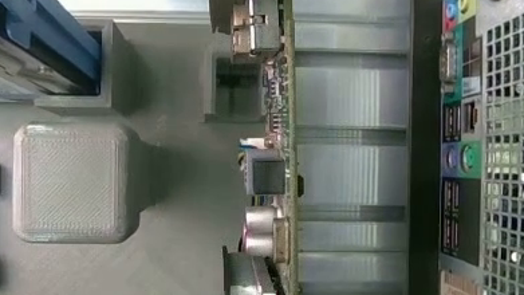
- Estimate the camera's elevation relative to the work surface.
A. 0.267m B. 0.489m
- A
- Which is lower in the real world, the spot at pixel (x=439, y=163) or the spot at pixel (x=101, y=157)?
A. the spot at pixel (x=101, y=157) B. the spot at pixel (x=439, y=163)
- B
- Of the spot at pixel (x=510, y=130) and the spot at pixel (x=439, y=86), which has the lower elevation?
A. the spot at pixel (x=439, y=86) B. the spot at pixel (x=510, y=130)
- A
